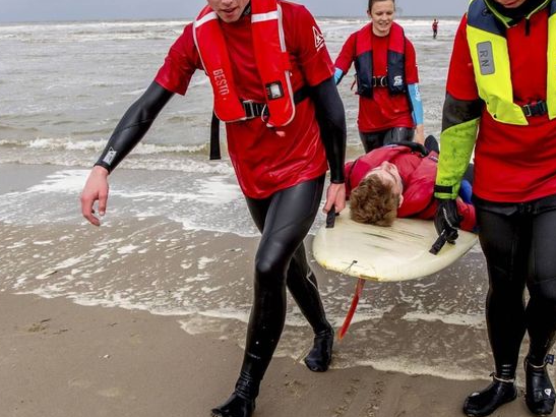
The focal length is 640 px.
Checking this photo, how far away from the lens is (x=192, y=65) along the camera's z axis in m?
3.09

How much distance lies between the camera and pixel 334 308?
430cm

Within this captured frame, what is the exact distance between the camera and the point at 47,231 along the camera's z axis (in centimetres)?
595

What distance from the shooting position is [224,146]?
10.7 meters

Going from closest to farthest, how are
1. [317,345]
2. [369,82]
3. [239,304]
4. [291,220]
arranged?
[291,220]
[317,345]
[239,304]
[369,82]

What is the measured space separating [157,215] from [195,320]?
2451mm

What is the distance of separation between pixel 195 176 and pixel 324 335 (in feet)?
15.8

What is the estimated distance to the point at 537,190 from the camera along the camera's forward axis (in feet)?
8.86

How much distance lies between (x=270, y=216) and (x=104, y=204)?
79 cm

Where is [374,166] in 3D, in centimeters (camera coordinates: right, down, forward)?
(71, -31, 464)

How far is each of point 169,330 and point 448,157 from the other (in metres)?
2.07

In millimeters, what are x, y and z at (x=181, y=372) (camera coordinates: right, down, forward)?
(-535, 912, 3527)

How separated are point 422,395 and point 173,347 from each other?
1486 millimetres

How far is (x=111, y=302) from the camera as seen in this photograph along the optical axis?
174 inches

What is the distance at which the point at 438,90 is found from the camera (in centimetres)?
1497

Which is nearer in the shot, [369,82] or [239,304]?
[239,304]

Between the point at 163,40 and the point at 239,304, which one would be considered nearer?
the point at 239,304

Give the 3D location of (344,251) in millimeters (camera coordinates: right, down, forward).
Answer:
(398, 260, 3811)

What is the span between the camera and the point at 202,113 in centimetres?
1306

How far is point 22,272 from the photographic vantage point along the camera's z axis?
500 centimetres

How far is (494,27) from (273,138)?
108 cm

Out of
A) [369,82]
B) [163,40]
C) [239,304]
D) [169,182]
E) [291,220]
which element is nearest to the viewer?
[291,220]

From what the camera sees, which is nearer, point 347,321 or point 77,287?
point 347,321
